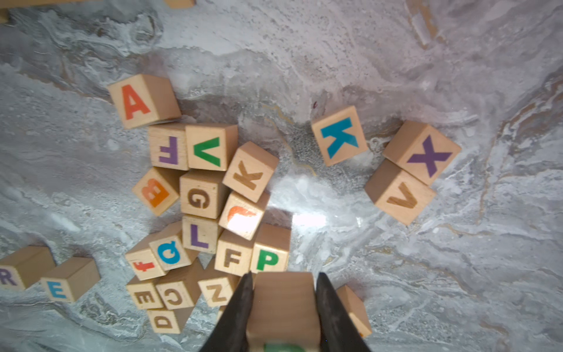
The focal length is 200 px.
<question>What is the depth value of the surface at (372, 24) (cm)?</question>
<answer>About 13.5cm.</answer>
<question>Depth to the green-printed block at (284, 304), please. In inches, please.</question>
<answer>It's roughly 3.2in from the lens.</answer>
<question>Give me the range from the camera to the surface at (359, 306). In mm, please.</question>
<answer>192mm.</answer>
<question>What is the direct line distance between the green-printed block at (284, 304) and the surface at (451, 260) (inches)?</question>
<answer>roughly 7.3in</answer>
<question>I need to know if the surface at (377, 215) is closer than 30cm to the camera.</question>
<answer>Yes</answer>
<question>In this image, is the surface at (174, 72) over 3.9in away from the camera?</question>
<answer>Yes</answer>
